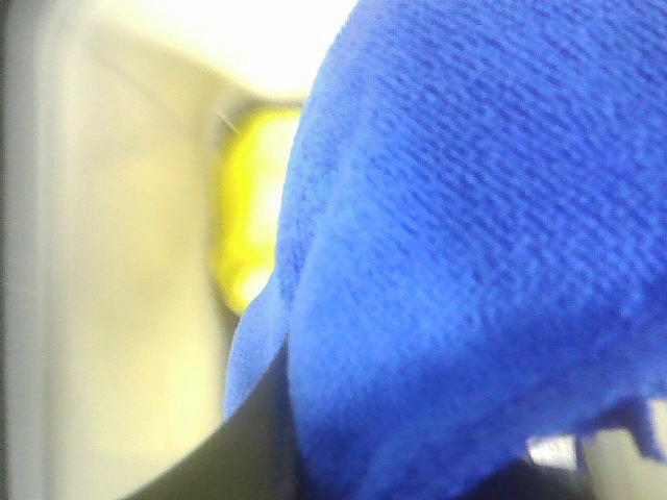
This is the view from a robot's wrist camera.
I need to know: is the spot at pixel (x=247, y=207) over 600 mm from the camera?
No
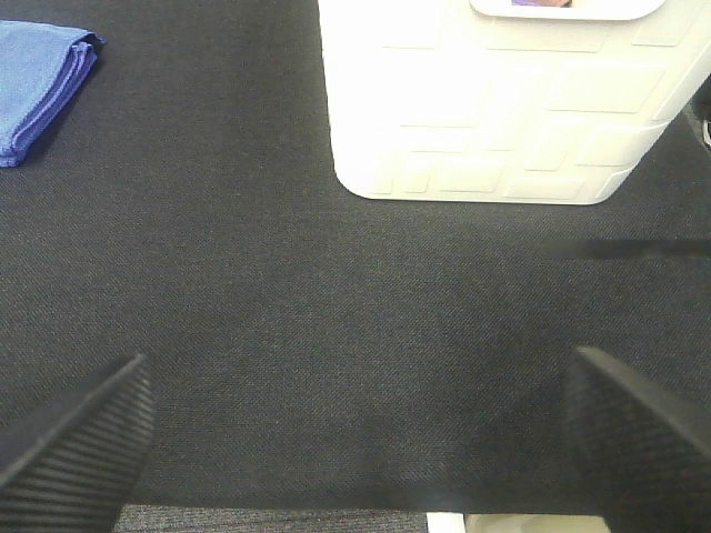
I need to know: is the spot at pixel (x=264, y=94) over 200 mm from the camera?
Yes
